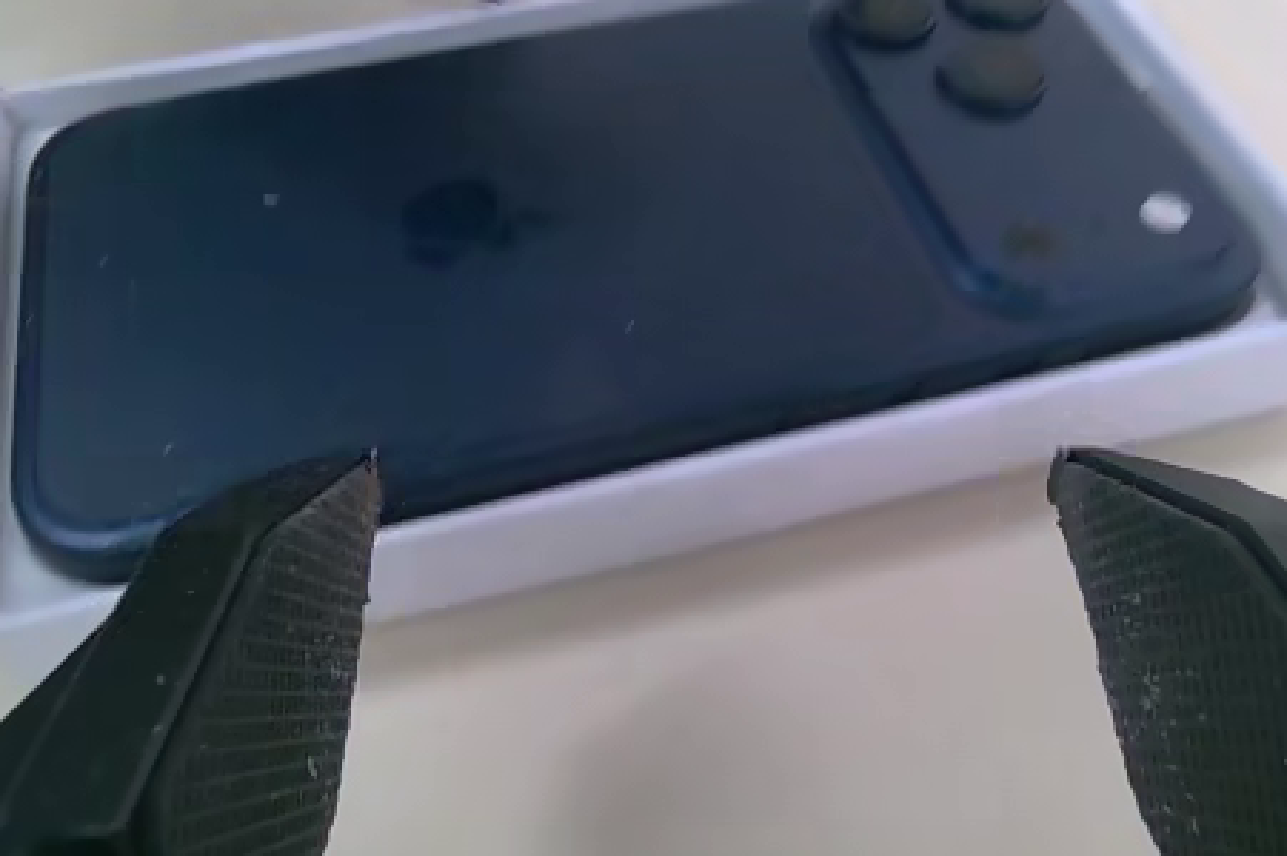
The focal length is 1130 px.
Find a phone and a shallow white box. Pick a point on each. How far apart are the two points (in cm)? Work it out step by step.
Phone: at (1005, 218), depth ≈ 15.9 cm
Shallow white box: at (1257, 366), depth ≈ 15.3 cm
Offset across the image ≈ 3.9 cm
Depth offset = 15.9 - 15.3 = 0.6 cm
Total distance = sqrt(offset across the image^2 + depth offset^2) = sqrt(3.9^2 + 0.6^2) = 3.9 cm
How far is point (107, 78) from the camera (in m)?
0.177
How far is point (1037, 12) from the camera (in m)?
0.182
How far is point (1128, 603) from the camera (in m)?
0.090
